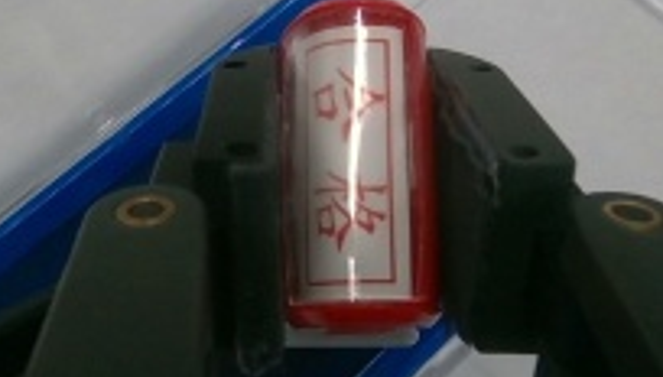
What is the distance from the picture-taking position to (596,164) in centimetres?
17.7

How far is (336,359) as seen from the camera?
0.148 m

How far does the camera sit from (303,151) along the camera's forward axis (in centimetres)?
10.3

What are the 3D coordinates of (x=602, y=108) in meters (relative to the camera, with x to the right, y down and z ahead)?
(0.069, -0.020, 0.182)

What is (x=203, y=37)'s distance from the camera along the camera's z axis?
0.181 meters

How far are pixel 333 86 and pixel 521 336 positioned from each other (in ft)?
0.141

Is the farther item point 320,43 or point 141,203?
point 320,43

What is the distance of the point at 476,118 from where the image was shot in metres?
0.091

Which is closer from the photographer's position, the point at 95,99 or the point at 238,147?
the point at 238,147

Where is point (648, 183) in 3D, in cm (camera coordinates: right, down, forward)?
(7.8, -0.1, 17.7)

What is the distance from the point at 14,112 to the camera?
173 mm

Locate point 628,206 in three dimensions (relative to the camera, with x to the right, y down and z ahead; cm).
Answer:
(3.4, 0.2, 8.3)

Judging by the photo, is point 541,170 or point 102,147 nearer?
point 541,170

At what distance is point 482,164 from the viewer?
8.7 centimetres

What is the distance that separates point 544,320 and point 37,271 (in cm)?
10.9

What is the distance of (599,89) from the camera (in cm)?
18.3

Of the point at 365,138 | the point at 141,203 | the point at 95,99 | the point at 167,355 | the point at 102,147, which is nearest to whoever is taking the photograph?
the point at 167,355

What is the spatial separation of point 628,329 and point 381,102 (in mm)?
48

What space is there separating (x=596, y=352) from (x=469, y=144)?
0.029m

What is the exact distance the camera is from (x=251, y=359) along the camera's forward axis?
3.63 inches

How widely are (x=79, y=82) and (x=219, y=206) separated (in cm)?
10.8

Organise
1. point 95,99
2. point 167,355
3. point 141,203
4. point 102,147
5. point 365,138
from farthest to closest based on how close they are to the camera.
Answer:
1. point 95,99
2. point 102,147
3. point 365,138
4. point 141,203
5. point 167,355
